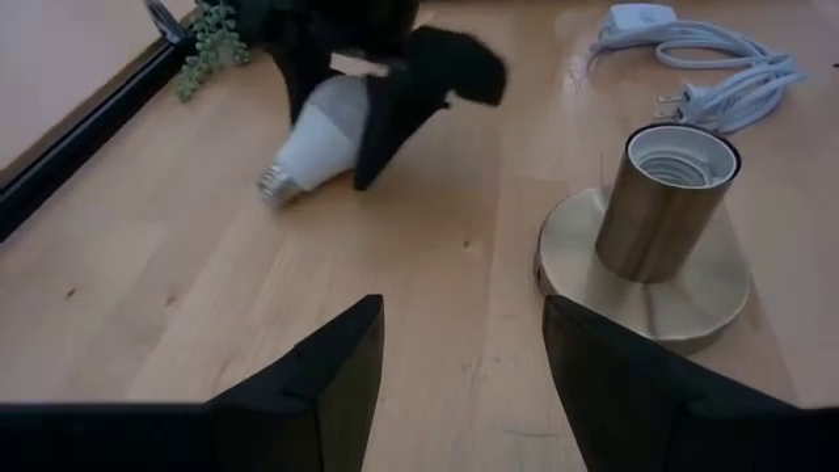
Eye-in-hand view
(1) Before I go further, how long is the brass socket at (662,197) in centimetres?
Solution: about 7.1 centimetres
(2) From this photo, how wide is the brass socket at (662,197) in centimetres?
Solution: about 3.8 centimetres
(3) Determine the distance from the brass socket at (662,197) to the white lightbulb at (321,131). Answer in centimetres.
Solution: about 19.8 centimetres
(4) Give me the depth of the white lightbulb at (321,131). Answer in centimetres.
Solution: about 27.1 centimetres
